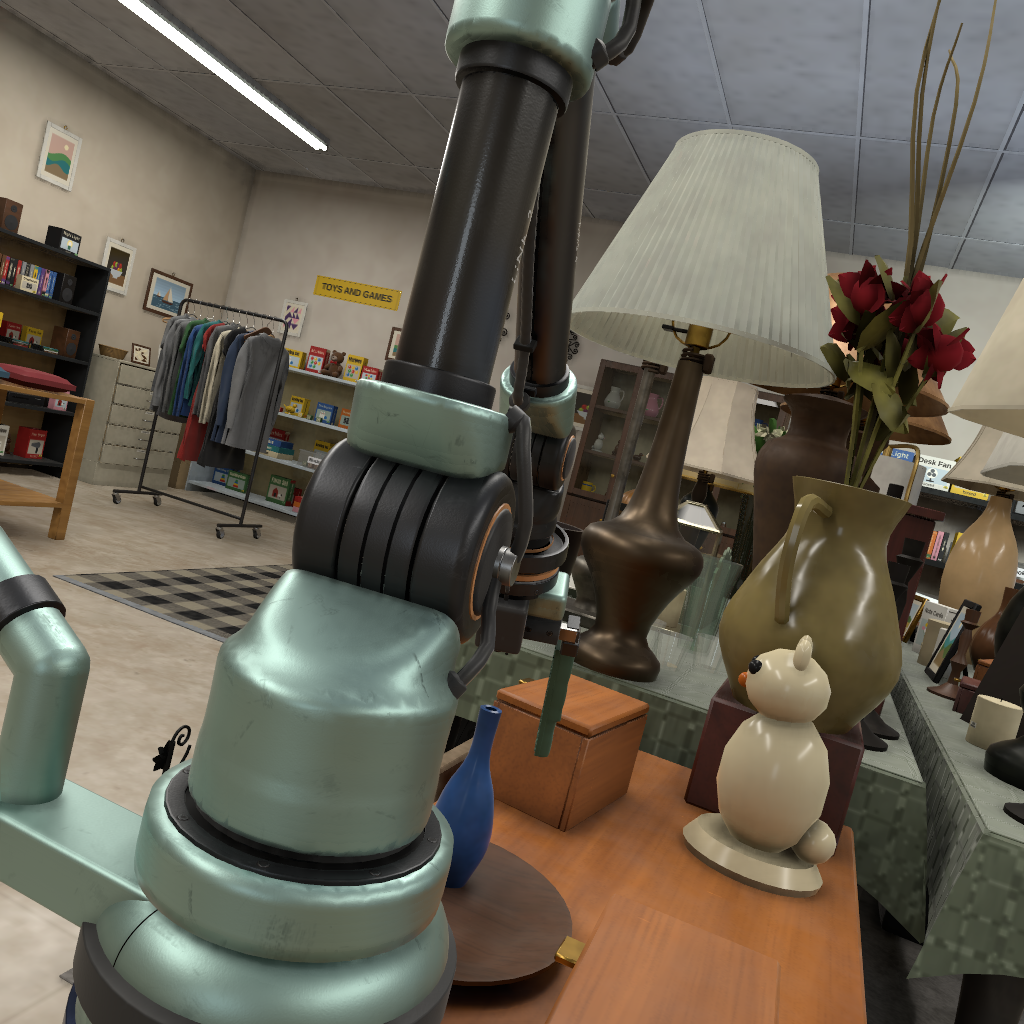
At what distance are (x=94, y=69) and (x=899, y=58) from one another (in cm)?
560.9

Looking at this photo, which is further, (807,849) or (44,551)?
(44,551)

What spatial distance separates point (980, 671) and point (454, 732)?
1461mm

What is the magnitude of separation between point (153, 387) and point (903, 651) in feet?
17.298

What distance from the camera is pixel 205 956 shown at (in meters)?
0.272

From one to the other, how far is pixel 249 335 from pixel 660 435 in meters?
5.005

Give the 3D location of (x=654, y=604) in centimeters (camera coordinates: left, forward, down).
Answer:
(-20.7, 124.1, 13.5)

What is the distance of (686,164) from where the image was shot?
1169mm

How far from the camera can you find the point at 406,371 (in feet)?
1.067

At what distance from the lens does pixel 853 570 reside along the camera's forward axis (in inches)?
36.61

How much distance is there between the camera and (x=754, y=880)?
81.1 centimetres

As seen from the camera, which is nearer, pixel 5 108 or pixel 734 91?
pixel 734 91

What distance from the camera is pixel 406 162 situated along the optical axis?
6.696 m

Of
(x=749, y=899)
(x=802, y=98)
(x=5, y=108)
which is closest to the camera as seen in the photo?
(x=749, y=899)

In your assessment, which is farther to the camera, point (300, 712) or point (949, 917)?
point (949, 917)

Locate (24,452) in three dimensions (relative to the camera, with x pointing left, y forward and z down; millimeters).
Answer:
(3620, 6336, -442)

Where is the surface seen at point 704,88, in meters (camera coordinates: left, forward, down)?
(-0.968, 4.292, -2.131)

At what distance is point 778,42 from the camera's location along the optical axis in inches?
146.26

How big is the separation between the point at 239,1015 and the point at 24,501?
4.667 meters

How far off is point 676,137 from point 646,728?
4571 millimetres

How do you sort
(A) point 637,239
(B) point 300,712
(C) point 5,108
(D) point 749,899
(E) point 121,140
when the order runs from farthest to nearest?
1. (E) point 121,140
2. (C) point 5,108
3. (A) point 637,239
4. (D) point 749,899
5. (B) point 300,712

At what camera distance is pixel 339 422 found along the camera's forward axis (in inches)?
294.38

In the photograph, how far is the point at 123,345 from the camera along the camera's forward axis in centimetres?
718.6
